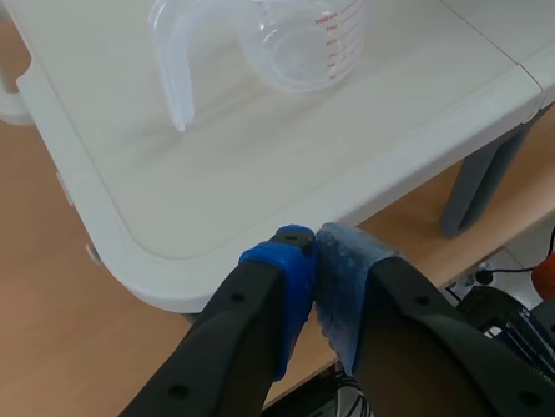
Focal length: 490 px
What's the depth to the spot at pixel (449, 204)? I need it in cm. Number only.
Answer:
43.6
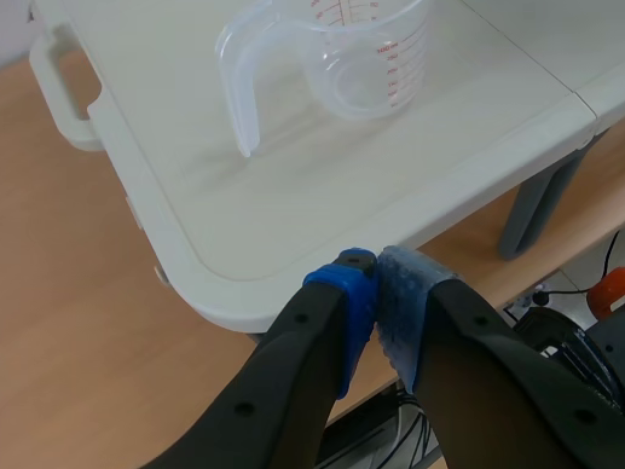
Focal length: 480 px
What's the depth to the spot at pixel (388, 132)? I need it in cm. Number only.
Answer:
30.7
